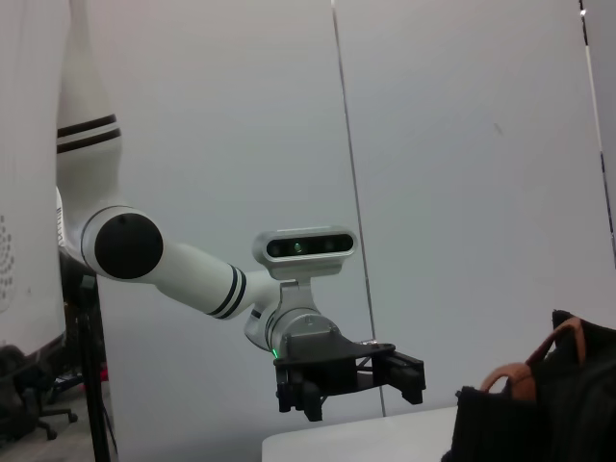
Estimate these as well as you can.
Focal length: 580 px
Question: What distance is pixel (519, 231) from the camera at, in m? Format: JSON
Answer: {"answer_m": 0.87}

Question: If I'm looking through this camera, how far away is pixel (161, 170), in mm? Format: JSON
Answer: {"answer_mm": 824}

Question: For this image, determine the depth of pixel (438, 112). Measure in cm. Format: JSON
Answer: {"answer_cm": 85}

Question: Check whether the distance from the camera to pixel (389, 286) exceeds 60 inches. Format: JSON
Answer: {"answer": false}

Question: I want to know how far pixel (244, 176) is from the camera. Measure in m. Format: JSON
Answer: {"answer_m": 0.83}

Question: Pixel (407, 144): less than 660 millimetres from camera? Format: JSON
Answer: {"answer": false}

